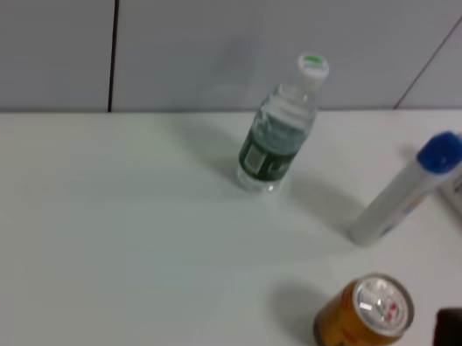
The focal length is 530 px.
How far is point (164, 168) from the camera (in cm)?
59.6
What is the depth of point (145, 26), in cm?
54.2
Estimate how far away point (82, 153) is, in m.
0.584
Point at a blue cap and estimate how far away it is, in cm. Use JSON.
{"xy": [439, 156], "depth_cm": 47.9}
